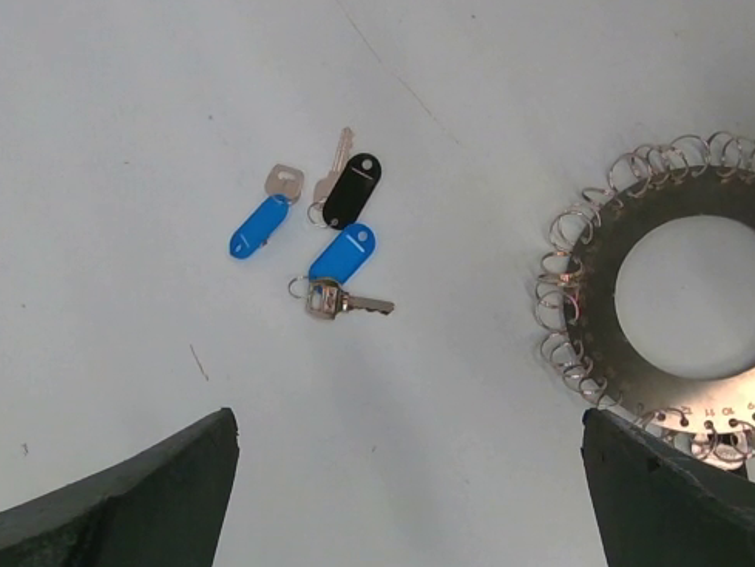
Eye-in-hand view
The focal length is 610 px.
**Which side of the small blue-headed key at pixel (283, 184) are the gripper jaws on in the image, right or left?**
Right.

**Is the black-tagged key at pixel (358, 179) situated within 40 centimetres of the tips of the gripper's fingers, straight-line?**
Yes.

**Is the tool center point of the end effector to the right of the blue-tagged key at pixel (352, 246)?**
Yes.

